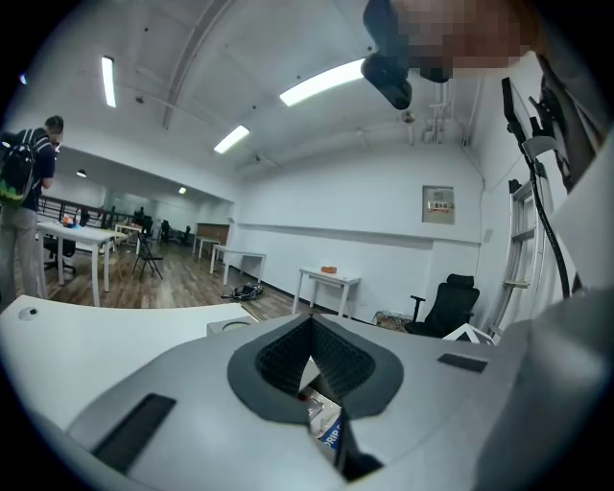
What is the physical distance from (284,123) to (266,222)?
2.155m

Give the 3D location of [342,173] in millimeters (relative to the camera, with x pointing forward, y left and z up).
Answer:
(2410, -577, 1266)

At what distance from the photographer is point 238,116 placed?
2107mm

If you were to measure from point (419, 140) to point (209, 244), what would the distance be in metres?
7.022

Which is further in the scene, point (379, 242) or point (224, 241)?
point (224, 241)

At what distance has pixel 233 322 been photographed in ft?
0.960

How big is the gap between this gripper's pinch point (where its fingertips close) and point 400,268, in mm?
2155

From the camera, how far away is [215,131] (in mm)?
2540

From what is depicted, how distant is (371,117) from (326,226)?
6.432 feet

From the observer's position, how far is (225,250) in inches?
106.89

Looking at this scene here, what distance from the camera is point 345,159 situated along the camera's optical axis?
2.395 meters

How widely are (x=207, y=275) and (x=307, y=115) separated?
12.372ft

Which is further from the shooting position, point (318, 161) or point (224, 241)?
point (224, 241)

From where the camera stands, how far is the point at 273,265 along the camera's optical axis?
3.179m

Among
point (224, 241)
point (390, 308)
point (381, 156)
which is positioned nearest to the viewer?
point (390, 308)

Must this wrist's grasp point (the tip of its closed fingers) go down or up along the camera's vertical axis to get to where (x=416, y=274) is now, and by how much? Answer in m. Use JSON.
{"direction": "down", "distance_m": 0.365}

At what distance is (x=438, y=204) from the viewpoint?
154.7 cm

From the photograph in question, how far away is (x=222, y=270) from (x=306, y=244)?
2.507 m

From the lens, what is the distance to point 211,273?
3079 millimetres

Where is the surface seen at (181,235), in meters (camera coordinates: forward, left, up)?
(5.069, 5.488, 0.370)

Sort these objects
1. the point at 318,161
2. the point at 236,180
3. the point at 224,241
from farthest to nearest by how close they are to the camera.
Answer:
the point at 224,241, the point at 236,180, the point at 318,161

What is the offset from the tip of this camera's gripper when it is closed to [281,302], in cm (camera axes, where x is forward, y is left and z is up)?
(234.0, 50.4, -98.7)

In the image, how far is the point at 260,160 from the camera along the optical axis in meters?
3.123

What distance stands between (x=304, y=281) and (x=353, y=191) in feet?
5.953

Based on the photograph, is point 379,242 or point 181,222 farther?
point 181,222

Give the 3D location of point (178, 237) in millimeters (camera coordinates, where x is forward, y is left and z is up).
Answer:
(5016, 5613, 287)

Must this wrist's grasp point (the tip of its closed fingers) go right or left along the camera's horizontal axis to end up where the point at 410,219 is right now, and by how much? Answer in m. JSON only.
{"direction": "right", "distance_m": 1.372}
